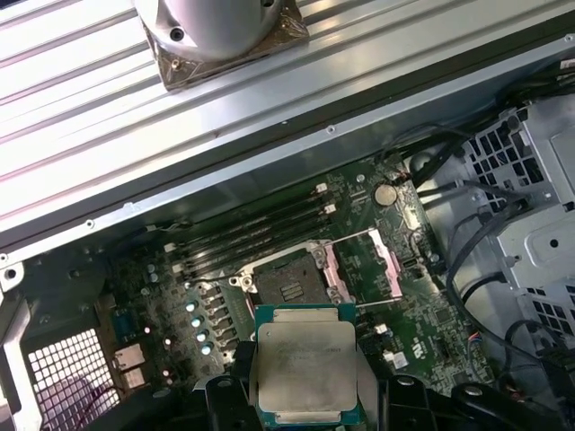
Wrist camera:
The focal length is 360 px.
**Given the cpu cover at [363, 264] and point [497, 54], return the one farther from the camera. Tell me briefly.**
That would be the cpu cover at [363, 264].

**Given point [540, 390] and point [465, 402], return the one farther from the camera. Tell me briefly.**
That would be point [540, 390].

**Given point [92, 206] and point [494, 374], return the one farther from the camera. Tell me briefly.**
That would be point [494, 374].

